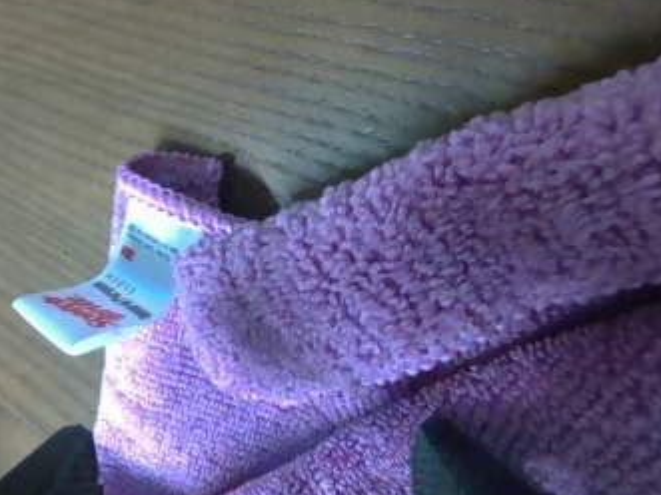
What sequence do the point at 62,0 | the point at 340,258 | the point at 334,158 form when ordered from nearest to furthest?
the point at 340,258, the point at 334,158, the point at 62,0

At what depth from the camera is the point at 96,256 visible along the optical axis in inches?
6.26

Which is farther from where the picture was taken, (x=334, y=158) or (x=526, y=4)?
(x=334, y=158)

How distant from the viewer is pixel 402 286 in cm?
9.6

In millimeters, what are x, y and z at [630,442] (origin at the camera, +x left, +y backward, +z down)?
(-38, -90, 25)

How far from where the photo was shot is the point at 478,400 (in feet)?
0.33

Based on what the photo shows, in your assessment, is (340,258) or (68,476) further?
(340,258)

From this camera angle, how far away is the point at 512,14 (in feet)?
0.33

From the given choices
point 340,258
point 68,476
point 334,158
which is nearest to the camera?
point 68,476

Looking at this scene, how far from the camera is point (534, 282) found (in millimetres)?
91

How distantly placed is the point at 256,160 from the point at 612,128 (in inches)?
2.65

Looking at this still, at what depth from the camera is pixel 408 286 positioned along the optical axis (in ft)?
0.32

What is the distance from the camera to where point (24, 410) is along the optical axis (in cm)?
19.1

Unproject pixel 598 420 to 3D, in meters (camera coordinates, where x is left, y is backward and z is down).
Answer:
(-0.035, -0.092, 0.023)

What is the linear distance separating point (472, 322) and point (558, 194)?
22 mm

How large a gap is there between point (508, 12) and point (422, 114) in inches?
0.79

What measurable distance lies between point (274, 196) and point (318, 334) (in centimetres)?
3.7

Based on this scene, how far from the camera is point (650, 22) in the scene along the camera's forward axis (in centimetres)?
9.4

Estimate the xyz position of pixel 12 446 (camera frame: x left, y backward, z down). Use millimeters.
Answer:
(103, -199, 65)

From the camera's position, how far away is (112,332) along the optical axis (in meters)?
0.12

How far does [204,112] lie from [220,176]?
0.54 inches

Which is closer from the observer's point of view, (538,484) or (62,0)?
(538,484)
